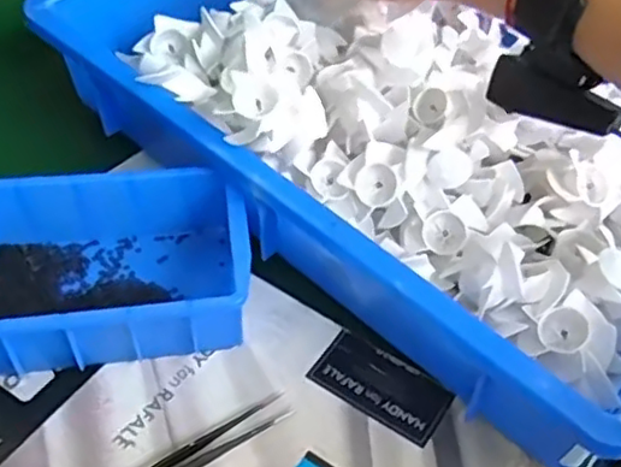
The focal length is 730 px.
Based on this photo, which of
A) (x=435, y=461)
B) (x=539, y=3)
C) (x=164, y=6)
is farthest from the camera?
(x=164, y=6)

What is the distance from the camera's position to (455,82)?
0.470 metres

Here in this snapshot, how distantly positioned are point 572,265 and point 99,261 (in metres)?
0.264

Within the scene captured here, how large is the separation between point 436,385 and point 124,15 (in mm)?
331

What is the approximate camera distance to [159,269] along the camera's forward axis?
431mm

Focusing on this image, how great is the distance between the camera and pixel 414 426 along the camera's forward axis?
0.376 m

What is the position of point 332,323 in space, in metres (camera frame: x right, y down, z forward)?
(0.013, 0.051, 0.415)

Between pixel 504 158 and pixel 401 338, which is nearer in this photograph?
pixel 401 338

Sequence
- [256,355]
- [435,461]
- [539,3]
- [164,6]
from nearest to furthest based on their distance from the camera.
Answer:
[539,3] → [435,461] → [256,355] → [164,6]

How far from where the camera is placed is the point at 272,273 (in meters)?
0.434

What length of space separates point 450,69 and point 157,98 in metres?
0.194

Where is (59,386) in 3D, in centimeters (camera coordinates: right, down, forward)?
(-12.7, 7.8, 38.9)

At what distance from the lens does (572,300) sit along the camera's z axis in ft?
1.164

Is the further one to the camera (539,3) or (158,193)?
(158,193)

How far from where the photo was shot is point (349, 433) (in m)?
0.374

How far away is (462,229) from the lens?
1.323 feet

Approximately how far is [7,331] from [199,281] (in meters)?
0.106

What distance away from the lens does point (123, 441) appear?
37.0cm

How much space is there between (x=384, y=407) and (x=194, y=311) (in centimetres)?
11.1

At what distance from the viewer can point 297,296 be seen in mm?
427

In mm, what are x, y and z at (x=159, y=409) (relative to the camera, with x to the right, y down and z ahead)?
(-76, 89, 382)

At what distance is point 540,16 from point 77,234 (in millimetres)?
282

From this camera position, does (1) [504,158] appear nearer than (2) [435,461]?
No
